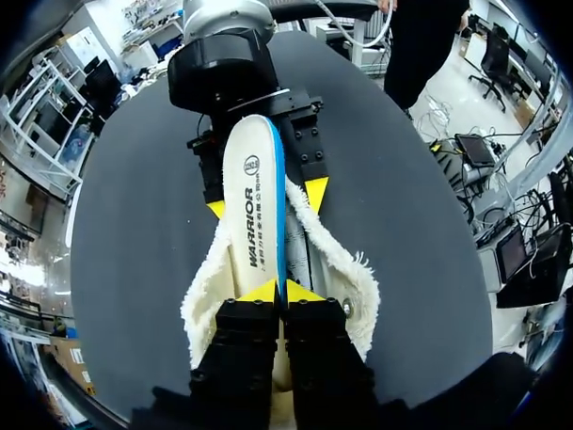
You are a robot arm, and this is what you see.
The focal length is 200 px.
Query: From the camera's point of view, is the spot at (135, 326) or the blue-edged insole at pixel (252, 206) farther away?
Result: Of the blue-edged insole at pixel (252, 206) and the spot at (135, 326), the one farther from the camera is the spot at (135, 326).
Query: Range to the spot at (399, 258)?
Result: From where the picture was taken, the spot at (399, 258) is about 16.5 centimeters away.
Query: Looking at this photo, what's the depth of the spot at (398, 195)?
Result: The camera is separated from the spot at (398, 195) by 18.5 centimeters.
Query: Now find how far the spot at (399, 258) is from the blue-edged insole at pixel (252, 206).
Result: The 3D distance between the blue-edged insole at pixel (252, 206) and the spot at (399, 258) comes to 14.4 centimeters.
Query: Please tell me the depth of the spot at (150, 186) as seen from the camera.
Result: The spot at (150, 186) lies at roughly 24.0 centimeters from the camera.
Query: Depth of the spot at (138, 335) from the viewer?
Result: Looking through the camera, the spot at (138, 335) is about 16.9 centimeters away.
